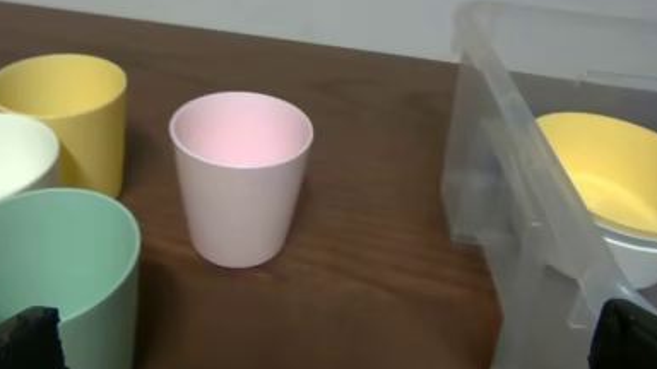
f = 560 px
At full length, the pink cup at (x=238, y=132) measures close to 10 cm.
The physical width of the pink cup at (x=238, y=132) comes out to 6 cm.
